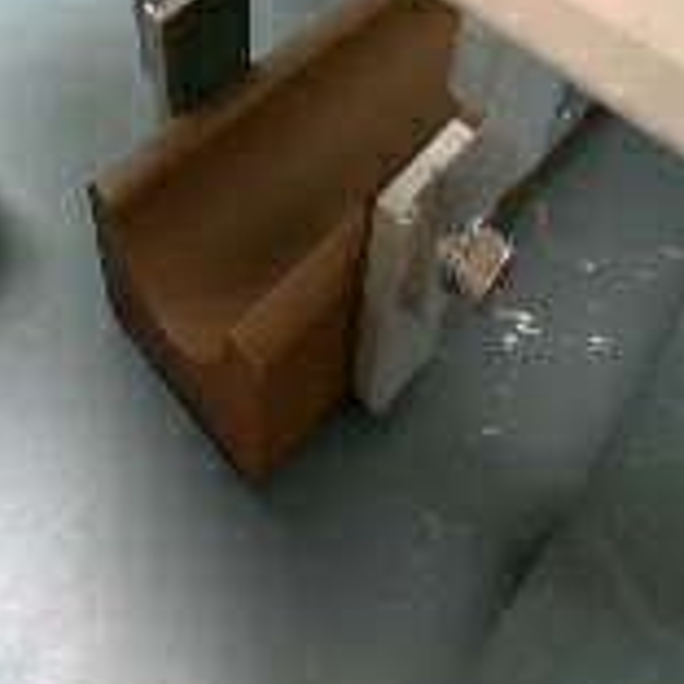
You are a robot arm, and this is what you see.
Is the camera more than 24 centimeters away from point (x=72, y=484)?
No.
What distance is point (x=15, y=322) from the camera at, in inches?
6 inches.
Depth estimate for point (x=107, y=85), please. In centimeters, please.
18 centimeters.
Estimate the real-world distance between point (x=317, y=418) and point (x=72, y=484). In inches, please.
2 inches.
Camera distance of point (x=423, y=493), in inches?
5 inches.
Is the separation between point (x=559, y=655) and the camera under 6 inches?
Yes.
